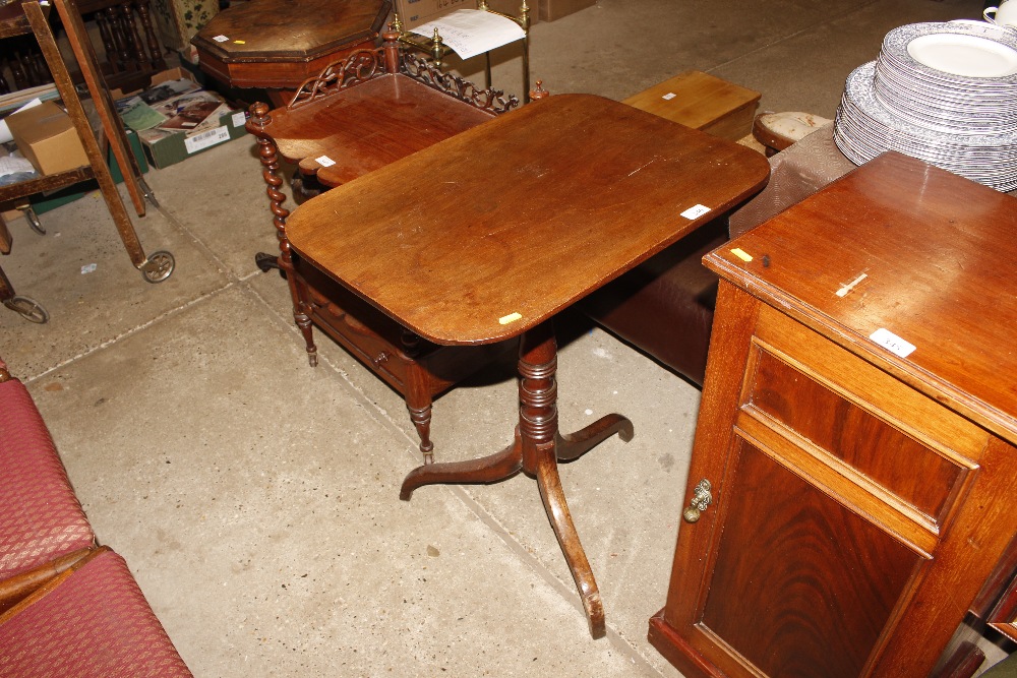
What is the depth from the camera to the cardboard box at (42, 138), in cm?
294.5
